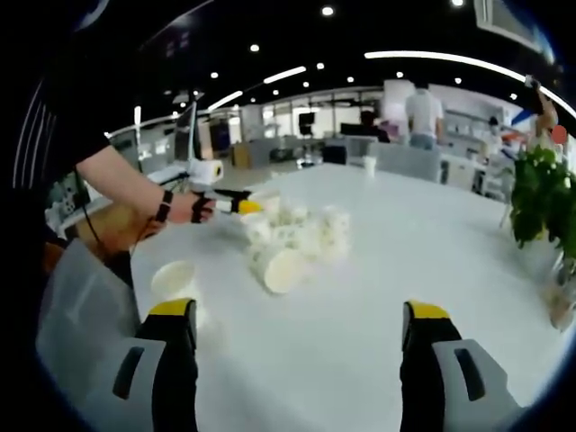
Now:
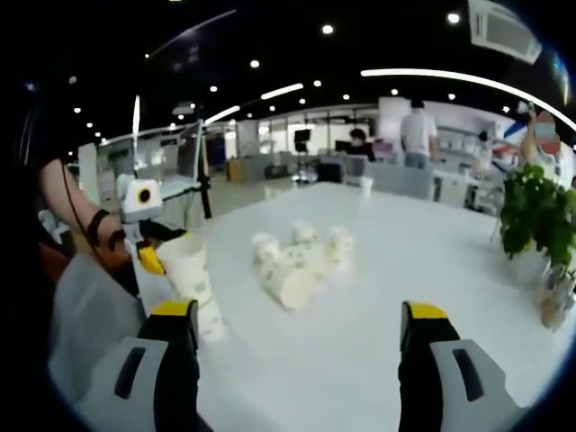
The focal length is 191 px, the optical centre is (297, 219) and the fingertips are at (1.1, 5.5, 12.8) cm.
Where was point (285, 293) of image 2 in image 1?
[270, 277]
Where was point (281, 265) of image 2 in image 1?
[270, 245]
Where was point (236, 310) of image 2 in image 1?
[218, 293]
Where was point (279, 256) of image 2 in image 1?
[268, 236]
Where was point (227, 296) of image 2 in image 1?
[213, 279]
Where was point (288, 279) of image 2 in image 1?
[273, 262]
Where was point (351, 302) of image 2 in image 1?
[345, 287]
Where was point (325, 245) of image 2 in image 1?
[319, 224]
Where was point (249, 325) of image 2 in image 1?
[233, 309]
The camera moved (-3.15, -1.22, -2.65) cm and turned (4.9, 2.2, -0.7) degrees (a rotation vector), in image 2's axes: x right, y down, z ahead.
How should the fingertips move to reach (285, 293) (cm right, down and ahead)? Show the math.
In image 1: (270, 277)
Lens distortion: small
Corrected for the turn = (270, 277) rotated by (-4.9, -2.2, 0.7) degrees = (261, 295)
Parallax in x = 261 - 285 = -24 px
Pixels from centre = 261 - 297 = -36 px
Depth = (focal length · move right - pixels from centre · move ahead) / parallax = (191 · (-3.15) - (-36) · (-2.65)) / (-24) = (-601.65 - 95.4) / (-24) = -697.05 / (-24) = 29.0 cm
Right of the camera ≈ -2.0 cm
Down from the camera ≈ 12.0 cm
From the fingertips = (right, down, depth) - fingertips = (-2.0, 12.0, 29.0) - (1.1, 5.5, 12.8) = (-3.1, 6.5, 16.2) cm
Between the fingers? no
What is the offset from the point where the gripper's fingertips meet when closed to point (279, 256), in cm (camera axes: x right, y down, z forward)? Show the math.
In image 1: (268, 236)
Lens distortion: small
Corrected for the turn = (268, 236) rotated by (-4.9, -2.2, 0.7) degrees = (260, 252)
Parallax in x = 260 - 279 = -19 px
Pixels from centre = 260 - 297 = -37 px
Depth = (focal length · move right - pixels from centre · move ahead) / parallax = (191 · (-3.15) - (-37) · (-2.65)) / (-19) = (-601.65 - 98.05) / (-19) = -699.7 / (-19) = 36.8 cm
Right of the camera = (x - centre x) · depth / focal length = (279 - 297) · 36.8 / 191 = -3.5 cm
Down from the camera = (y - centre y) · depth / focal length = (256 - 219) · 36.8 / 191 = 7.1 cm
From the fingertips = (right, down, depth) - fingertips = (-3.5, 7.1, 36.8) - (1.1, 5.5, 12.8) = (-4.6, 1.6, 24.0) cm
Between the fingers? no
